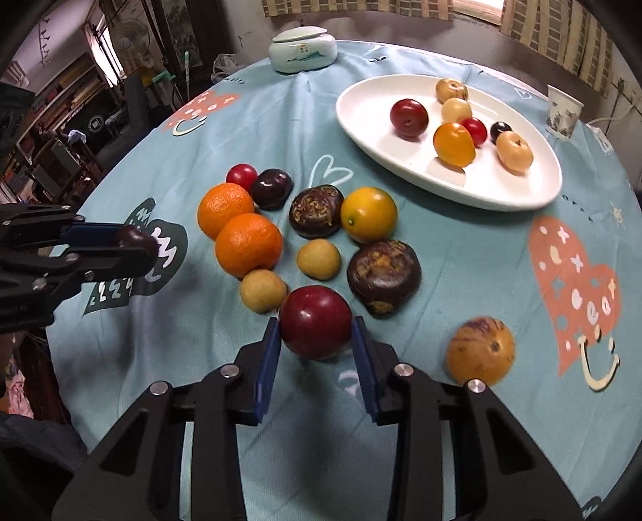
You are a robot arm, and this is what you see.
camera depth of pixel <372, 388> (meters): 0.074
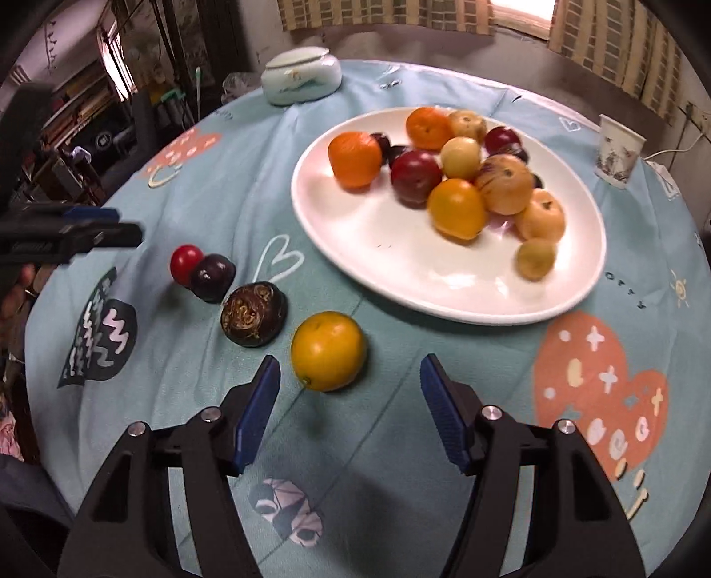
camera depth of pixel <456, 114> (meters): 0.223
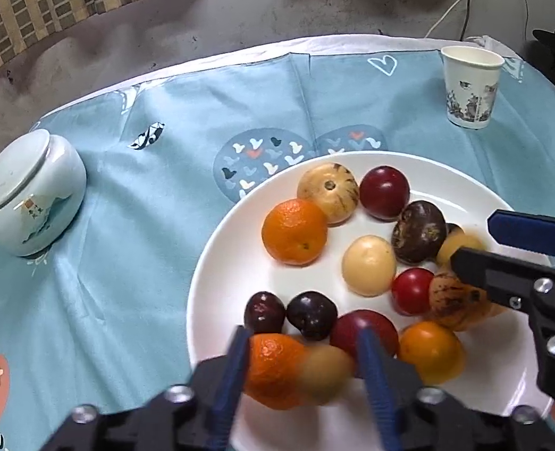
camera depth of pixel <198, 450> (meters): 0.060
